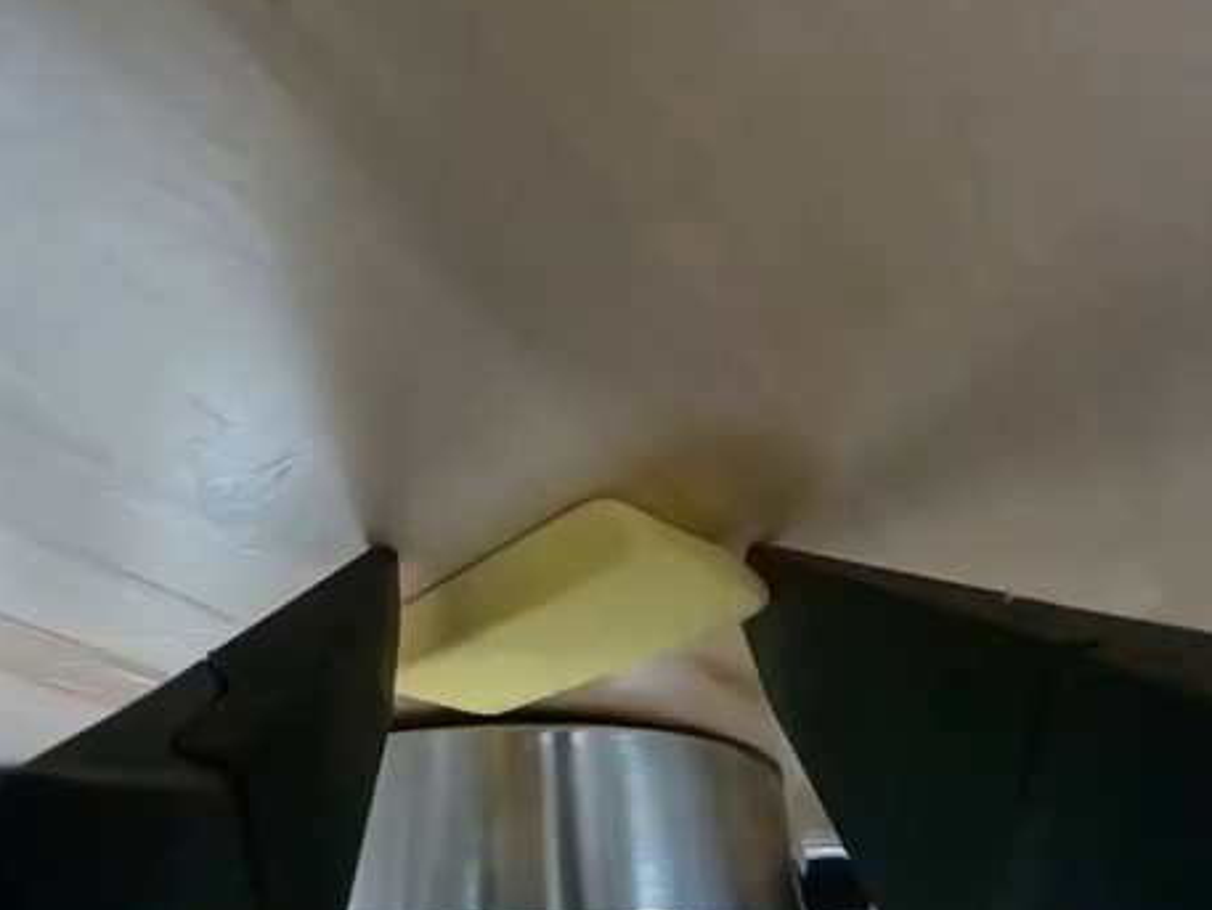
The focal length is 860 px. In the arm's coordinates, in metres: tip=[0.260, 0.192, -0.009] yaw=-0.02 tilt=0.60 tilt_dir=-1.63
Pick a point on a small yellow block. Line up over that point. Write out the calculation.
Small yellow block: pixel (571, 606)
Where the gripper would land: (583, 587)
Offset right in the image ≈ -0.002 m
Offset up in the image ≈ 0.001 m
Image right, in the arm's axes = (cos(yaw), sin(yaw)) = (cos(-0.02), sin(-0.02)) = (1.000, -0.020)
Image up, in the arm's axes = (-sin(yaw), cos(yaw)) = (0.020, 1.000)
Move = offset right × image right + offset up × image up = -0.002 × (1.000, -0.020) + 0.001 × (0.020, 1.000) = (-0.002, 0.001) m
Goal = tip + move = (0.260, 0.192) + (-0.002, 0.001) = (0.258, 0.193) m
Length of the move = √((-0.002)² + 0.001²) = 0.002 m
Lined up already (within 0.02 m)? 0.002 < 0.02, so yes
